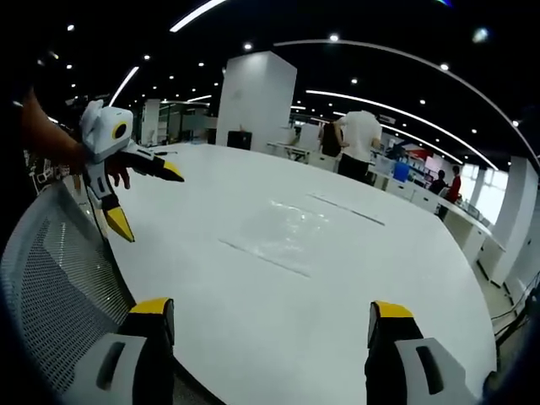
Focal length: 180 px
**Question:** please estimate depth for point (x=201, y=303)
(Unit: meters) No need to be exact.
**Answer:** 0.19

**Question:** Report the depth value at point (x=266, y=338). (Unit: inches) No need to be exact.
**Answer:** 7

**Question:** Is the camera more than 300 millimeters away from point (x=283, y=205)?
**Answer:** yes

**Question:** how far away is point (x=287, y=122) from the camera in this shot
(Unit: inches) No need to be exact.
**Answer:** 116

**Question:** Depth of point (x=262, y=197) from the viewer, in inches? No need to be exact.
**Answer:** 21

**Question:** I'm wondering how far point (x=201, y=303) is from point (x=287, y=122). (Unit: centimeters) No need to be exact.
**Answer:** 329

